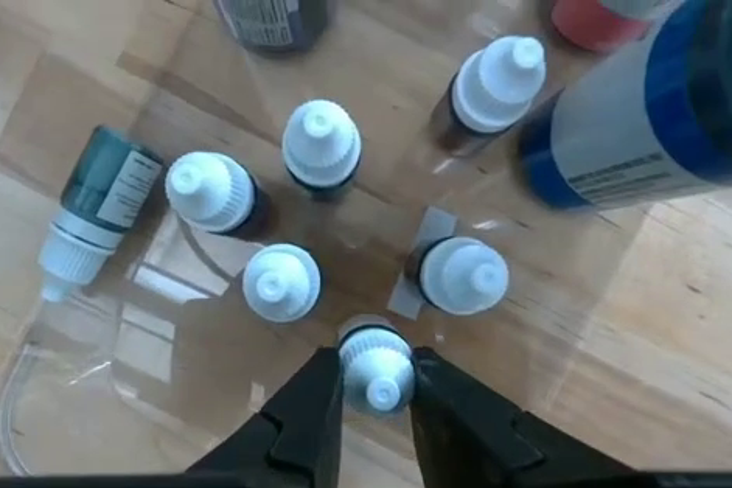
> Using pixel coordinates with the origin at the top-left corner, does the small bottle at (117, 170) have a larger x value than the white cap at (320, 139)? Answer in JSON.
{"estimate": "no"}
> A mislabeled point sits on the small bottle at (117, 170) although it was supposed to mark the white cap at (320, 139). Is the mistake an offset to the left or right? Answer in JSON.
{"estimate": "left"}
